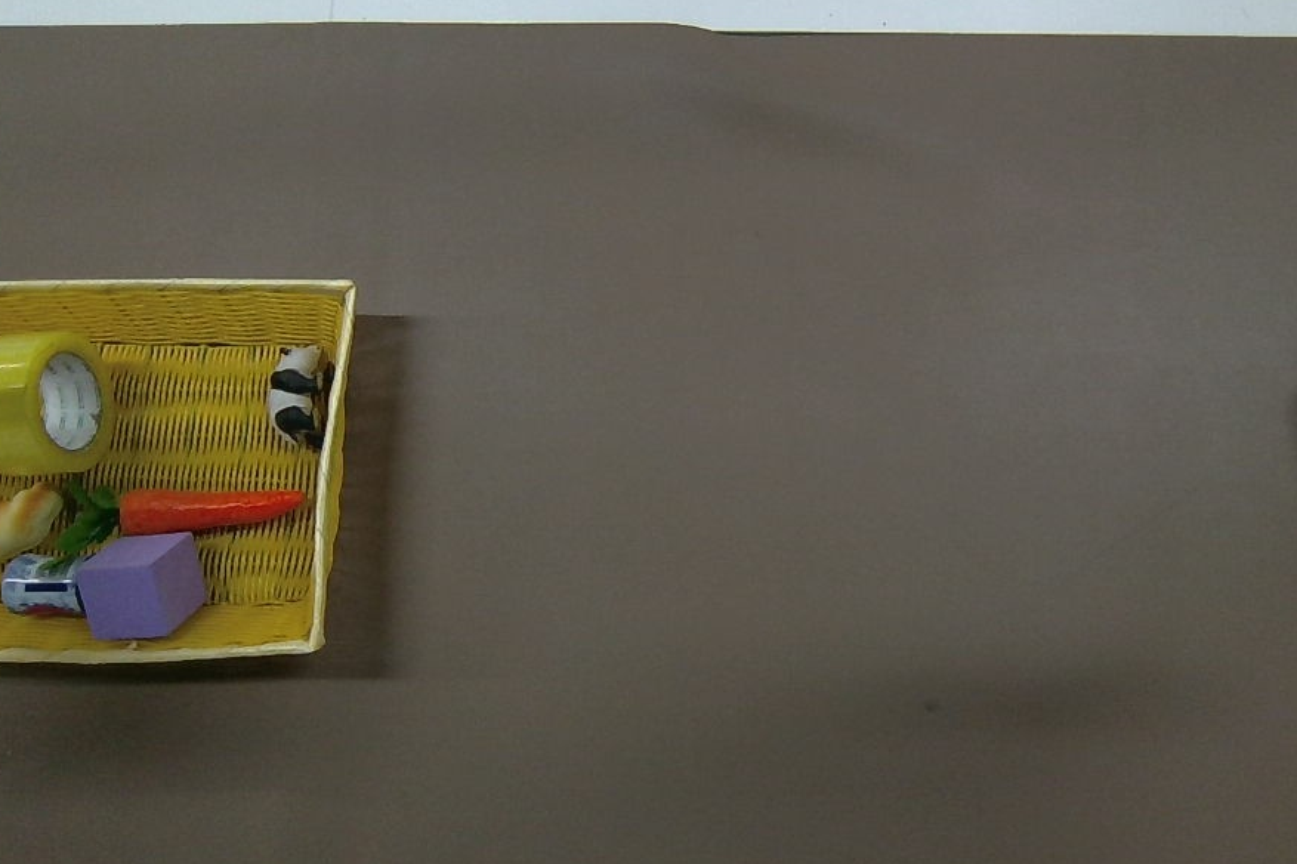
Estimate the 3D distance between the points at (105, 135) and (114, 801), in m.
0.58
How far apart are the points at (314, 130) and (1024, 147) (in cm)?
64.3
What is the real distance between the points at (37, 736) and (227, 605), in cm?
18.4
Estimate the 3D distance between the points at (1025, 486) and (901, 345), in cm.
16.3
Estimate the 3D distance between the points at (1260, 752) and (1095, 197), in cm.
49.8
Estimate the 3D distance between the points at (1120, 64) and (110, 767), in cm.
105.9
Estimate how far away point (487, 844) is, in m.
0.82
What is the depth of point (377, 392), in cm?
88.2
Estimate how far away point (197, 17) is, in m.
0.93
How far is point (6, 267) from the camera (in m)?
0.89
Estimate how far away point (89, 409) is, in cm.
84.5
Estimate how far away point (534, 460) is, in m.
0.88
